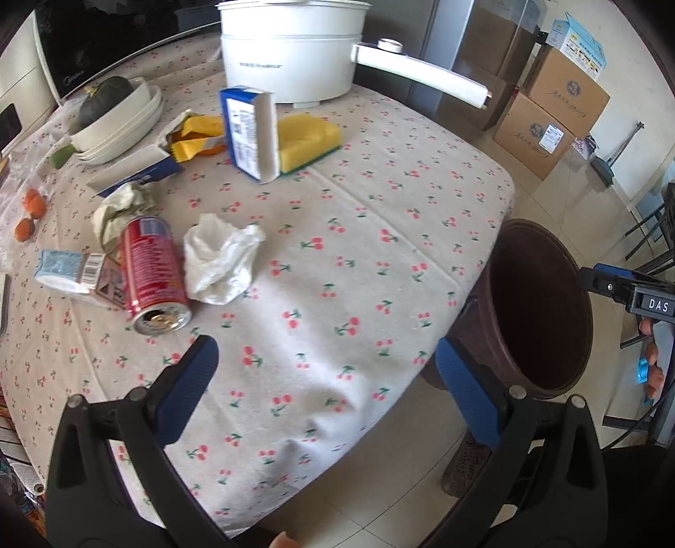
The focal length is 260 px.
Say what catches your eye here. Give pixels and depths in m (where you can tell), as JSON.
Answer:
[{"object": "small carton", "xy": [71, 278]}, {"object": "red drink can", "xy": [154, 274], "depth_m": 0.152}, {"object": "opened wrapper box", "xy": [177, 147], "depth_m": 0.192}, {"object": "crumpled greenish paper", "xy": [120, 207], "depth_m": 0.188}, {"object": "crumpled white tissue", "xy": [220, 261], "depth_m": 0.177}, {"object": "white pot", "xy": [295, 50], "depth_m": 0.248}]

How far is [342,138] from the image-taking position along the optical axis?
30.2cm

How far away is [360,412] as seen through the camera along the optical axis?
0.155 m

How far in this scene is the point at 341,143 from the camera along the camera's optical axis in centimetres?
29.6

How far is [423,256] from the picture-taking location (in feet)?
0.713

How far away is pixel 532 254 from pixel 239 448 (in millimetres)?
480

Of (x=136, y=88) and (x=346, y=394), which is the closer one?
(x=346, y=394)

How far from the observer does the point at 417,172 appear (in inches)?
11.04

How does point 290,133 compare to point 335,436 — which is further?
point 290,133

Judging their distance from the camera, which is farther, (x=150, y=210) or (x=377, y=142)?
(x=377, y=142)

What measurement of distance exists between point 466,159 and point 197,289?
0.366 m

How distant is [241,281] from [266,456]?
130 millimetres

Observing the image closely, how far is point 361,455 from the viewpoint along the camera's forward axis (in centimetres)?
39.3

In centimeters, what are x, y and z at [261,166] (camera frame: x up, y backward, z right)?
(9.4, -22.8, -6.2)

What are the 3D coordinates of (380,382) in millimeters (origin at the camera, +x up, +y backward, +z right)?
(-81, -163, 37)

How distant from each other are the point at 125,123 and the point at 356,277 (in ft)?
1.213

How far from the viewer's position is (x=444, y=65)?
350mm

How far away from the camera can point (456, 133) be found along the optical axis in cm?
63.5
